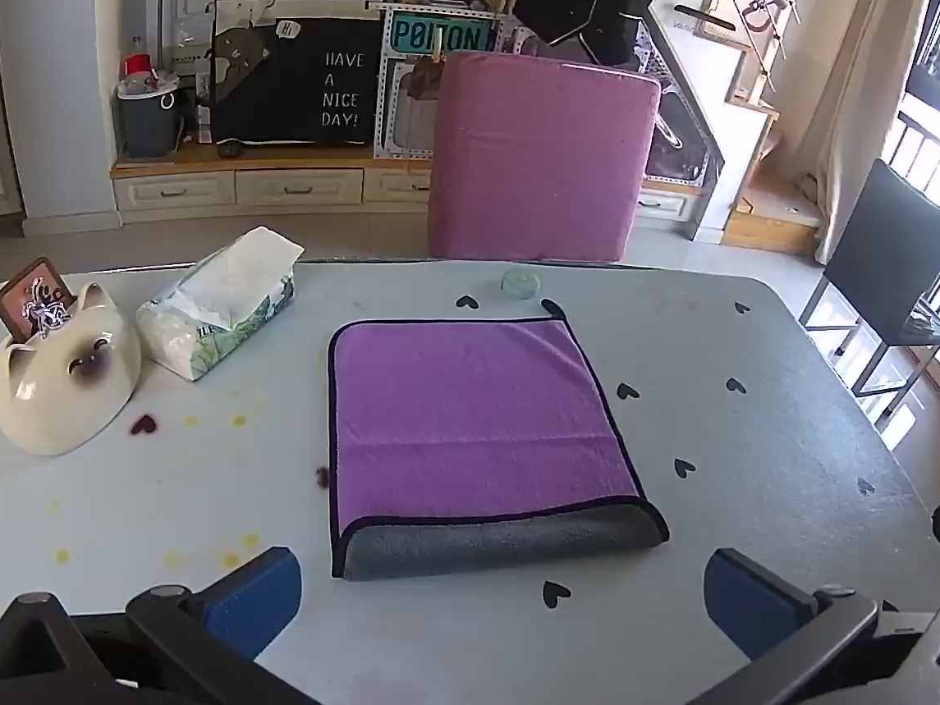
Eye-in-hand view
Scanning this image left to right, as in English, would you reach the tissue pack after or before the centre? before
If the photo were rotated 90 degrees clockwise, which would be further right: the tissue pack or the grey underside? the tissue pack
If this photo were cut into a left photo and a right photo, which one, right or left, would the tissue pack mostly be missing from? right
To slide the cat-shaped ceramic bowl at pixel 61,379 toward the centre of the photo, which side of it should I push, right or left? left
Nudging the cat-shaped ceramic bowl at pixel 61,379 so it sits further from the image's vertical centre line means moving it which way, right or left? left
